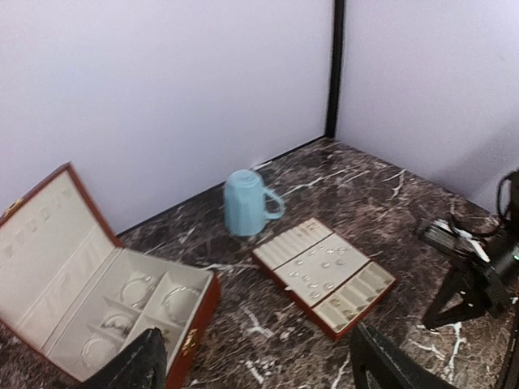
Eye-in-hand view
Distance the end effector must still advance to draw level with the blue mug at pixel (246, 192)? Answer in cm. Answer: 38.7 cm
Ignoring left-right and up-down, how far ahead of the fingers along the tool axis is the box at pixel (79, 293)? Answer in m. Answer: 0.194 m
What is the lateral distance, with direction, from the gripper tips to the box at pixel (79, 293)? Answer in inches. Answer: left: 10.5 in
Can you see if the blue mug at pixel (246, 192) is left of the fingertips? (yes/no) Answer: yes
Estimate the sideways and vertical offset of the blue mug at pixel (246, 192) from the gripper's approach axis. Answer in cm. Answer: left: 1.6 cm; down: 10.6 cm
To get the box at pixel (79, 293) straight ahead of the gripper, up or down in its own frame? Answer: down
